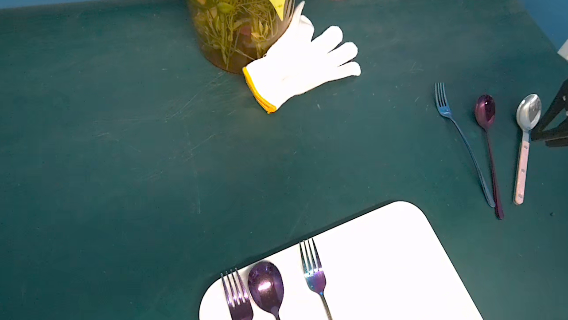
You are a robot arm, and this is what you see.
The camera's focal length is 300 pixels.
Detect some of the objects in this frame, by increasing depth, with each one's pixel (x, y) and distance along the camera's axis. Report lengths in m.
white glove: [296, 64]; 0.448 m
purple spoon: [484, 111]; 0.490 m
blue fork: [444, 108]; 0.497 m

